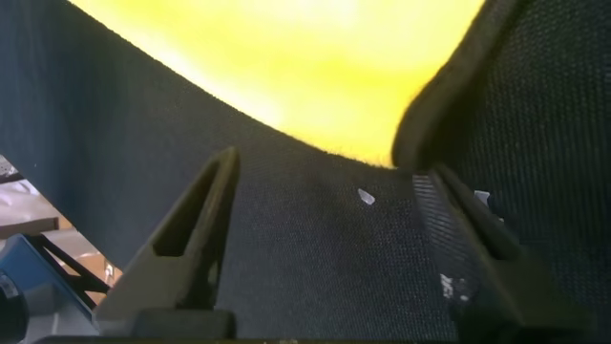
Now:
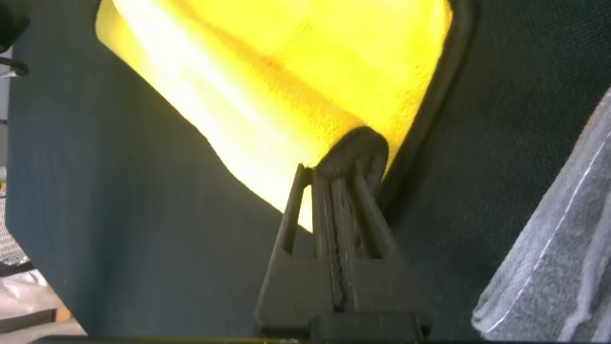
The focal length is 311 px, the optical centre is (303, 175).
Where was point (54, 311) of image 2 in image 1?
[56, 220]
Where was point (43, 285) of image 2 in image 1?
[35, 194]
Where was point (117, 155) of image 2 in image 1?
out of view
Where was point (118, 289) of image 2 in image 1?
[98, 166]
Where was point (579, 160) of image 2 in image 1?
out of view
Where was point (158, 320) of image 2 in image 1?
[151, 200]
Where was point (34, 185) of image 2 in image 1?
out of view
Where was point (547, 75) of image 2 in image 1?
out of view
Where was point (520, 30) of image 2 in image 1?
out of view
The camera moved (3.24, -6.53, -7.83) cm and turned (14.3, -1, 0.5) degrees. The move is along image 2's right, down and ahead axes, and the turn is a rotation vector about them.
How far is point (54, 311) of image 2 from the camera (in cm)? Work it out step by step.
In image 1: (56, 220)
Lens distortion: small
Corrected for the turn = (56, 220) rotated by (-14.3, 1, -0.5) degrees = (48, 305)
Shift in x = 48 - 54 = -6 px, too small to triangulate
Estimated depth ≈ 131.8 cm
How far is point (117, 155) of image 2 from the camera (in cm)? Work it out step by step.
In image 1: out of view, so can't triangulate
Estimated depth ≈ 33.1 cm
